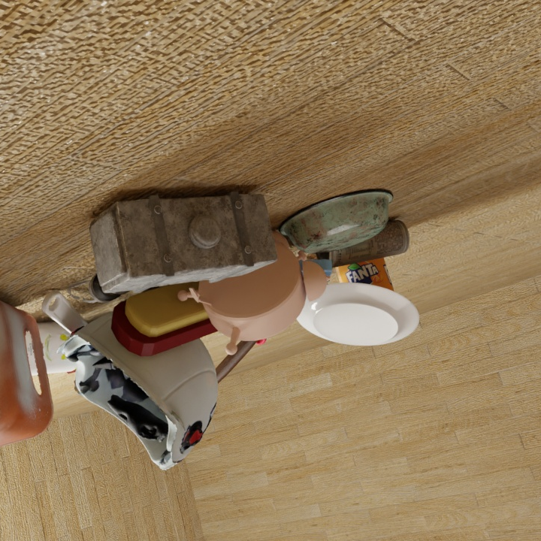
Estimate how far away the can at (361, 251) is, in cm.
103.1
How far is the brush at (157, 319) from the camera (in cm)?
91.2
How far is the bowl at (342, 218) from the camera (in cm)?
91.7
